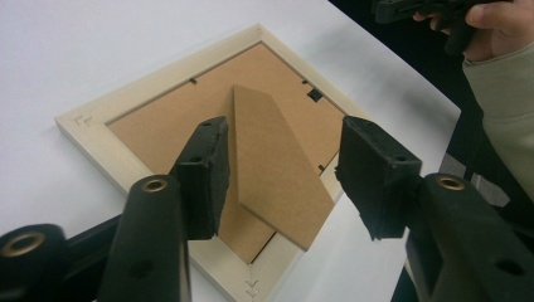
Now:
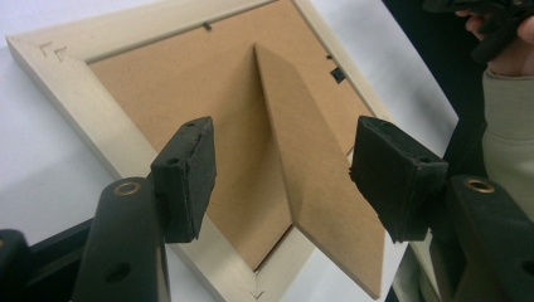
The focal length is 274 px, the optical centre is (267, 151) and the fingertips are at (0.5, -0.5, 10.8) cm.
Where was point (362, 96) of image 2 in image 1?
[341, 108]
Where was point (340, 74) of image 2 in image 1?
[317, 94]
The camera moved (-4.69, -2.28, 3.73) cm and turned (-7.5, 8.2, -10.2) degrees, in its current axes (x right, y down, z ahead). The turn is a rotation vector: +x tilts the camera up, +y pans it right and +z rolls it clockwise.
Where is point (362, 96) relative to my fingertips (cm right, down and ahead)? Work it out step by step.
In image 1: (341, 108)
Lens distortion: small
Without the rotation = (341, 108) rotated by (7.5, -8.2, 10.2) degrees = (311, 83)
Parallax in x = 311 − 362 = -51 px
Pixels from centre = 311 − 267 = 44 px
Depth = (focal length × move right − pixels from centre × move ahead) / parallax = (274 × (-4.69) − 44 × 3.73) / (-51) = (-1285.06 − 164.12) / (-51) = -1449.18 / (-51) = 28.4 cm
Right of the camera = (x − centre x) × depth / focal length = (362 − 267) × 28.4 / 274 = 9.8 cm
Down from the camera = (y − centre y) × depth / focal length = (96 − 151) × 28.4 / 274 = -5.7 cm
Offset = (right, down, depth) − fingertips = (9.8, -5.7, 28.4) − (0.5, -0.5, 10.8) = (9.3, -5.2, 17.6) cm
Between the fingers? no
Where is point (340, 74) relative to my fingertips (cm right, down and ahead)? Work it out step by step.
In image 1: (317, 94)
Lens distortion: small
Without the rotation = (317, 94) rotated by (7.5, -8.2, 10.2) degrees = (291, 63)
Parallax in x = 291 − 340 = -49 px
Pixels from centre = 291 − 267 = 24 px
Depth = (focal length × move right − pixels from centre × move ahead) / parallax = (274 × (-4.69) − 24 × 3.73) / (-49) = (-1285.06 − 89.52) / (-49) = -1374.58 / (-49) = 28.1 cm
Right of the camera = (x − centre x) × depth / focal length = (340 − 267) × 28.1 / 274 = 7.5 cm
Down from the camera = (y − centre y) × depth / focal length = (74 − 151) × 28.1 / 274 = -7.9 cm
Offset = (right, down, depth) − fingertips = (7.5, -7.9, 28.1) − (0.5, -0.5, 10.8) = (7.0, -7.4, 17.3) cm
Between the fingers? no
